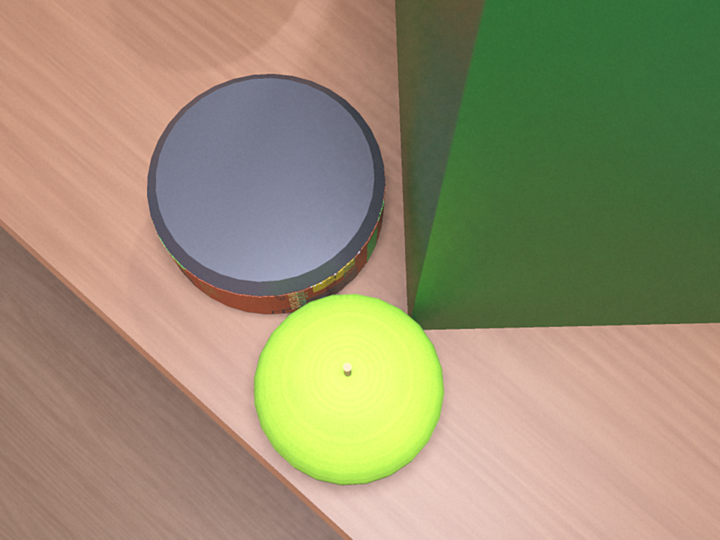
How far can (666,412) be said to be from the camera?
0.33m

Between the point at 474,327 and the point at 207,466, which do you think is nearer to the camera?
the point at 474,327

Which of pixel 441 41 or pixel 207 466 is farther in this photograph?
pixel 207 466

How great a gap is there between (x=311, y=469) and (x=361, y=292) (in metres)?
0.08

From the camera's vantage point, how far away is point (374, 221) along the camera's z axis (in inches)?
12.50

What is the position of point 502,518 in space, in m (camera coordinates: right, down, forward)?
(0.050, 0.088, 0.320)

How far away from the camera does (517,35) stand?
0.14m

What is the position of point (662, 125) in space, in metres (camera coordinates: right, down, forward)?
(0.058, -0.027, 0.172)

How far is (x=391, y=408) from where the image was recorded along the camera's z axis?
276 mm

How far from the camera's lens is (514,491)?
0.32 m

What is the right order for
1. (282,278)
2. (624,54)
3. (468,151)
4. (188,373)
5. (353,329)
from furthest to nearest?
(188,373)
(282,278)
(353,329)
(468,151)
(624,54)

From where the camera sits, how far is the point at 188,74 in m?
0.37

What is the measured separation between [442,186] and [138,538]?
2.586 ft

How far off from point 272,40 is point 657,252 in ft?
0.63

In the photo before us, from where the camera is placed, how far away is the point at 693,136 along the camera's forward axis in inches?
6.97

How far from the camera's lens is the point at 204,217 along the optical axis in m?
0.32

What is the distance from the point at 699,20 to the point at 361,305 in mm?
170

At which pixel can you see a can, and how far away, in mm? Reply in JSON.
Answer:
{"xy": [268, 193], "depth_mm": 317}
